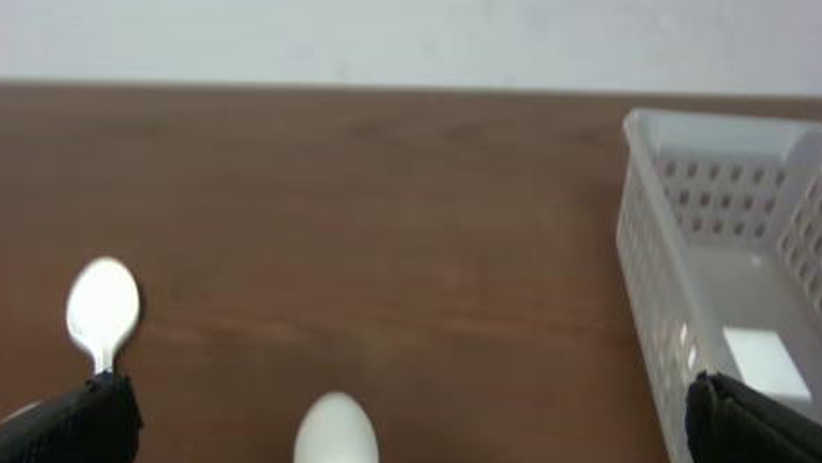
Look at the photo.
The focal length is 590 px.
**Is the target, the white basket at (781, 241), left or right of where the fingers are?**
Right.

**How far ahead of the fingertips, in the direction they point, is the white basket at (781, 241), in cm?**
25.3cm.

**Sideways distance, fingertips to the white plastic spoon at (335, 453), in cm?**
Left by 3.1cm.

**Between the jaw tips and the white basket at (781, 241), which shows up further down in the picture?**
The jaw tips.

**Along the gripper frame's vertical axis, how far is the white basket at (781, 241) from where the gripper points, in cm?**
Down by 11.7cm.

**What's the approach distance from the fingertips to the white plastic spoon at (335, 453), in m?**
0.116m.

